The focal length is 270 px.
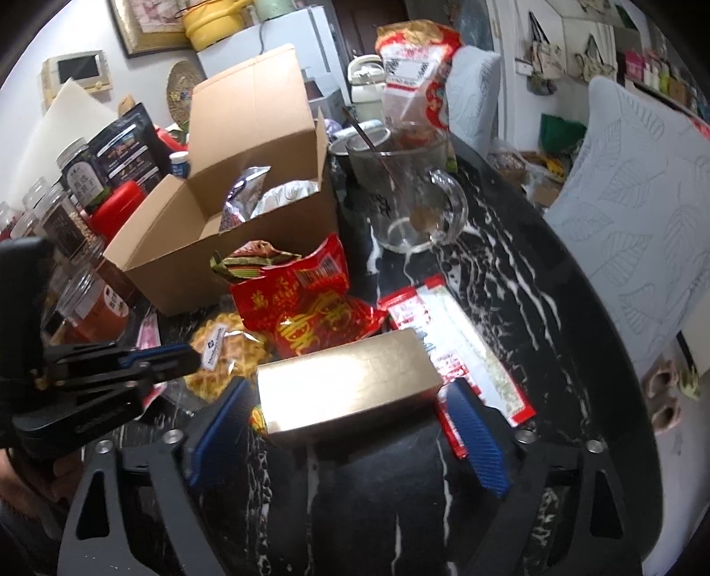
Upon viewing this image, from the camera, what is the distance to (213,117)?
0.364 metres

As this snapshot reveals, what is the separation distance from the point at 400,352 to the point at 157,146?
513 mm

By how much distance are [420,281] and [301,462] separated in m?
0.177

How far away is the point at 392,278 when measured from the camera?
24.7cm

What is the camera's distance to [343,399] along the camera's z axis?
0.138m

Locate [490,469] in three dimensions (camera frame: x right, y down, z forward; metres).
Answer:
(0.042, 0.050, 0.063)

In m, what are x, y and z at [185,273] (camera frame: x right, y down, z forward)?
(-0.163, -0.029, 0.236)

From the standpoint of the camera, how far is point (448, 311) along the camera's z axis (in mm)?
199

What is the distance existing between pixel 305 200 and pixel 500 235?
20.1 cm

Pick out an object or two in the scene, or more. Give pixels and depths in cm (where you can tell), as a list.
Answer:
- red snack bag (310, 310): 19.3 cm
- gold box (346, 385): 14.4 cm
- waffle bag (231, 349): 20.2 cm
- glass mug (408, 195)
- red-white flat packet (466, 341): 18.0 cm

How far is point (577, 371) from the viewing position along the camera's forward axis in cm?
14.9

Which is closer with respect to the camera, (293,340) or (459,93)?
(293,340)

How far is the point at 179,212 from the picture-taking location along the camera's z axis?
0.346 metres

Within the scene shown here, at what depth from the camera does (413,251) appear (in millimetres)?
258

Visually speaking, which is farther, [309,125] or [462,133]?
[462,133]

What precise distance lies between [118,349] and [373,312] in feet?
0.671

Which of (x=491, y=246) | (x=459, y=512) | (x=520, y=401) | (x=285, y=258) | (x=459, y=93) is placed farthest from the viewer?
(x=459, y=93)

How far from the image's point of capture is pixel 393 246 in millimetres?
259
